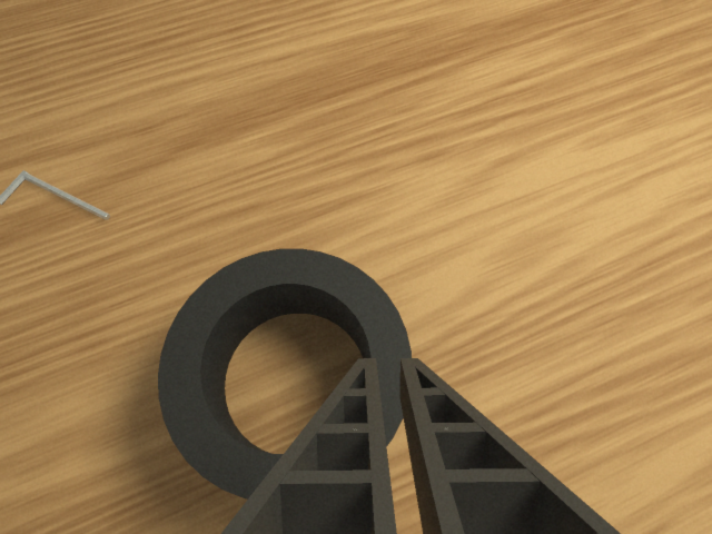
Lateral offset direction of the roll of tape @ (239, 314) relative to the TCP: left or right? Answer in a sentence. The side of the gripper that the roll of tape @ (239, 314) is on is the left.
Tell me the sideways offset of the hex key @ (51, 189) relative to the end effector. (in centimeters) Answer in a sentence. Lining my fingers up with the hex key @ (51, 189) takes a sideways move of 19.4 cm to the left.
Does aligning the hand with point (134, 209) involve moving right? no
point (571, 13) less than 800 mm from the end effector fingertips yes
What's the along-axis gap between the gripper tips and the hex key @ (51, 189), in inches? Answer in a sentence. The approach depth from the fingertips to the hex key @ (51, 189) is about 7.1 in.
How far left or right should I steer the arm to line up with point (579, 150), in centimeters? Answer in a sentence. Laterally, point (579, 150) lies away from the gripper tips by 14.1 cm to the right.
